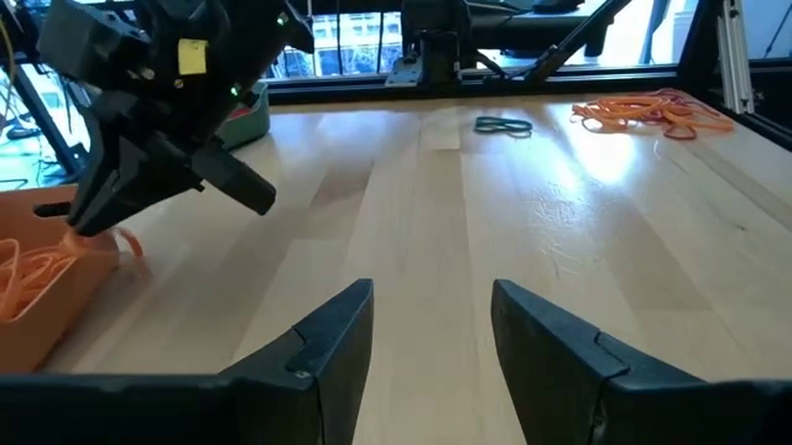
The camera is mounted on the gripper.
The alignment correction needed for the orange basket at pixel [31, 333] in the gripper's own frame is 8.2 inches to the left and 2.8 inches down.
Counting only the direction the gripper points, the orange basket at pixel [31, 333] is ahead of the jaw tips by 3.3 inches.
